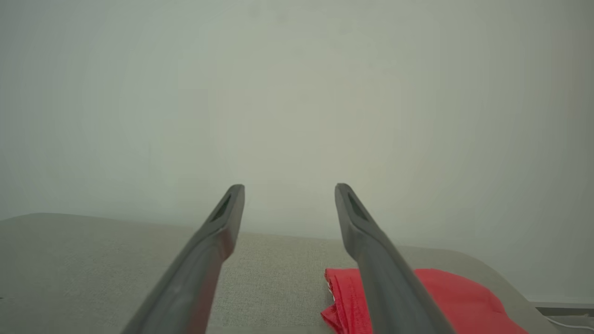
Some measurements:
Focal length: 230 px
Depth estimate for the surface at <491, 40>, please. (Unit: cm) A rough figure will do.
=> 48 cm
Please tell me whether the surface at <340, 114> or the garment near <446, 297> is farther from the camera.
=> the surface at <340, 114>
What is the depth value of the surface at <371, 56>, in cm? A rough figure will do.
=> 50 cm
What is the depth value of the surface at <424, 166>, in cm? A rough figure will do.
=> 56 cm
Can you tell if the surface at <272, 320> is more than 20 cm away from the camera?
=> yes
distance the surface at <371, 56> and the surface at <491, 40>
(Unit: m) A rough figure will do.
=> 0.27 m
